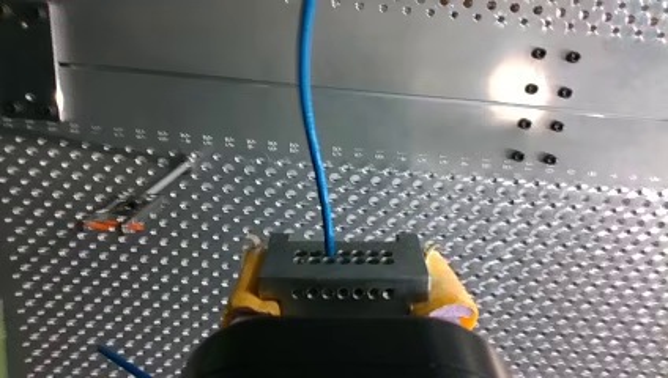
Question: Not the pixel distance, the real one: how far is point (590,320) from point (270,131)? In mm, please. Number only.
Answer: 378

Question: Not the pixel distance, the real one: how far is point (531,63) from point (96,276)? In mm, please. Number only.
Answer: 460

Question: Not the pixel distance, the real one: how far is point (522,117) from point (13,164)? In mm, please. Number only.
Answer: 471

